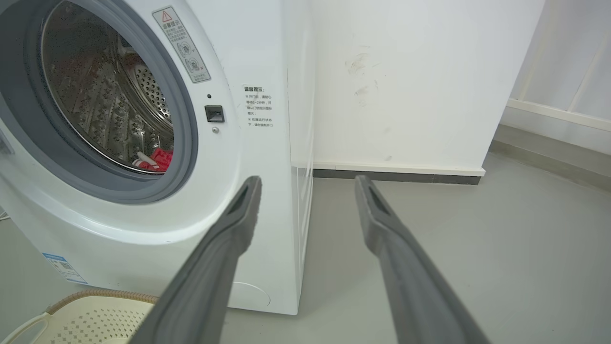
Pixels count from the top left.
**Estimate the printed notice at column 259, row 102's real width, not how big it looks in the image. (in centimeters) Round it. Just the number.**
3

**How long is the printed notice at column 259, row 102 please (centimeters)? Round it. Just the number.**
5

**what is distance between the printed notice at column 259, row 102 and the handle at column 433, row 320
(in centimeters) Round it. Just the number.**
26

